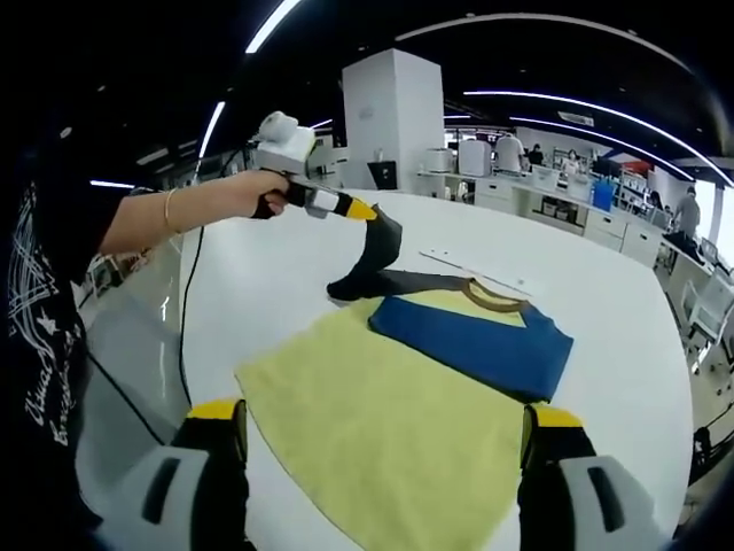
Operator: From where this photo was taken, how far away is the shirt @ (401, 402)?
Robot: 25.8cm
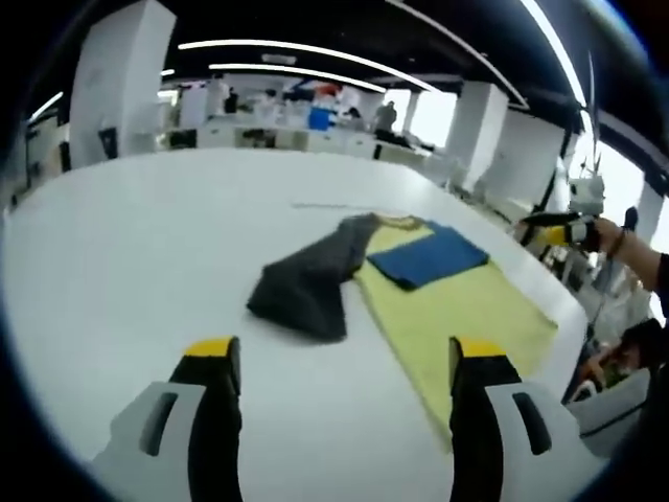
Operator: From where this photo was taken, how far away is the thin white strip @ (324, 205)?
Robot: 49.0cm
